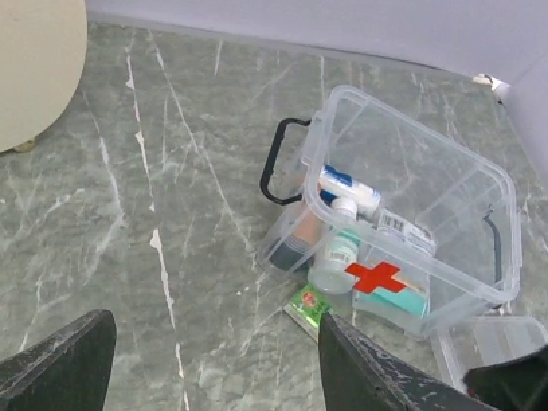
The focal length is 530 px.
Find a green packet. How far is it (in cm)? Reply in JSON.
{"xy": [308, 305], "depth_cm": 50.0}
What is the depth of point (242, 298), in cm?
49.8
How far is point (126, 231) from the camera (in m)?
0.486
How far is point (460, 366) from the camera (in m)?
0.557
